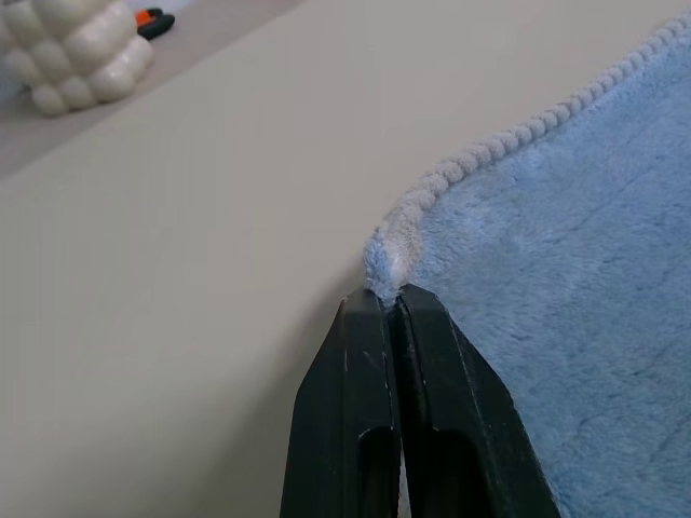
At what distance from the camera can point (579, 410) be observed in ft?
0.284

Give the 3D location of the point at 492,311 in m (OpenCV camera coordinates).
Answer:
(0.035, 0.012, 0.102)

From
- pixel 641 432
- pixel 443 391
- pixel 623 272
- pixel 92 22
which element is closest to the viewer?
pixel 443 391

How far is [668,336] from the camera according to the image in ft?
0.311

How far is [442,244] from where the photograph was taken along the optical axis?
110 mm

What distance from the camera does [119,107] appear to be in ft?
1.083

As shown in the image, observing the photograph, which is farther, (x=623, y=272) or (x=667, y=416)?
(x=623, y=272)

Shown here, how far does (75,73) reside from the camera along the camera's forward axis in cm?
33.3

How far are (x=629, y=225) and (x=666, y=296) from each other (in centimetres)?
2.3

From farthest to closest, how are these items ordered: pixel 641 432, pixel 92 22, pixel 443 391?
pixel 92 22
pixel 641 432
pixel 443 391

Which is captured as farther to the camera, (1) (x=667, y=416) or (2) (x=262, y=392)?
(2) (x=262, y=392)

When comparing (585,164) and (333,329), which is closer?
(333,329)

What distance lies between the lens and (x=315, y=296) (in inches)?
5.20

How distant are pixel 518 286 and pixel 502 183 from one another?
0.106 ft

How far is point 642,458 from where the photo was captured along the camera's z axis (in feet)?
0.261

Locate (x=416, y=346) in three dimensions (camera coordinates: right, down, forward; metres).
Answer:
(0.012, 0.014, 0.070)

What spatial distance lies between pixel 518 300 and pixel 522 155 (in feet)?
0.157

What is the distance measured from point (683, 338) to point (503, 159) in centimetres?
6.3

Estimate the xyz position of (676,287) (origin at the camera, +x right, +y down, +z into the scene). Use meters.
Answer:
(0.081, 0.006, 0.102)

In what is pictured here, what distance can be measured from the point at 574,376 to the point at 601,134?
84mm

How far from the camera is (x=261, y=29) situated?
36.6 cm

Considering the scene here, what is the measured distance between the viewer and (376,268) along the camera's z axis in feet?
0.295

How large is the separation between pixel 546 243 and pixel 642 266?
0.024m
